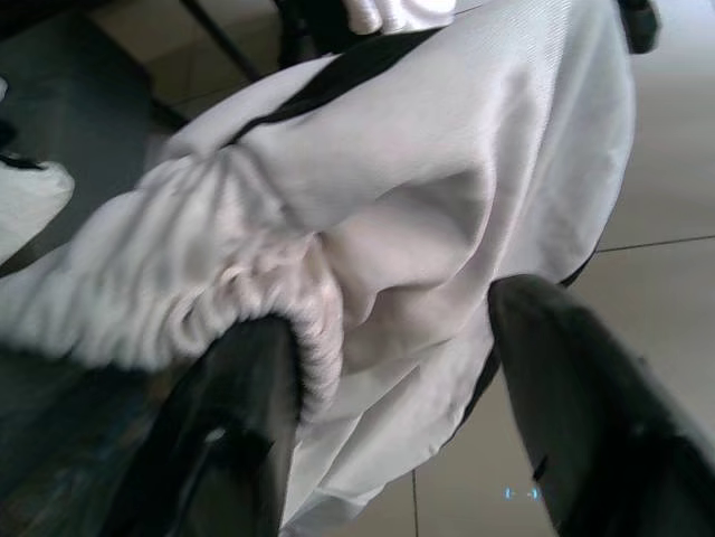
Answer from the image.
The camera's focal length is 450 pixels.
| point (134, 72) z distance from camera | 36.9 in |
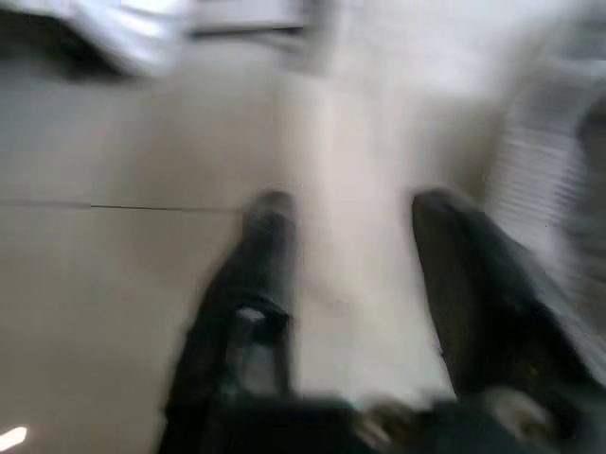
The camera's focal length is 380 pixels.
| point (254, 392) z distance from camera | 2.5 in |
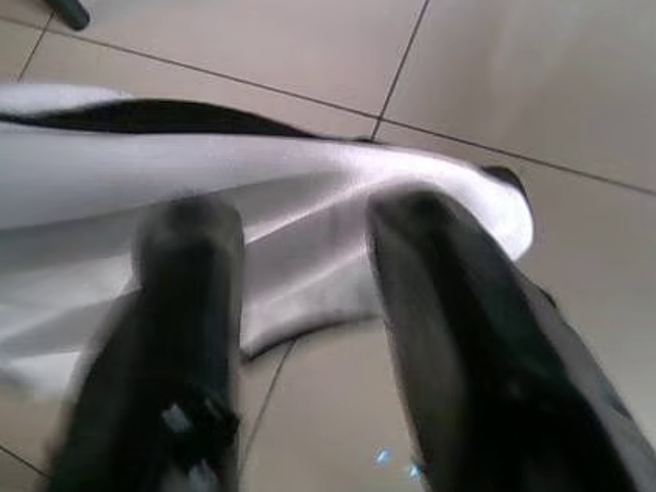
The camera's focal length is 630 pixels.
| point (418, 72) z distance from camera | 29.8 in |
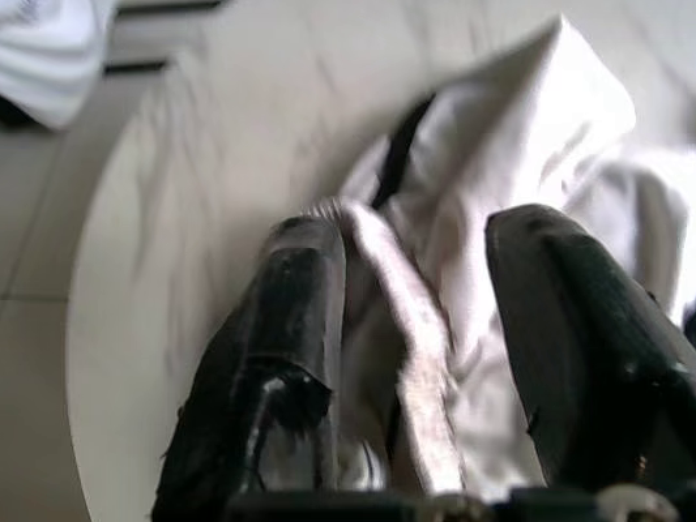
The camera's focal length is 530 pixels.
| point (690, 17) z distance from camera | 11.1 in |
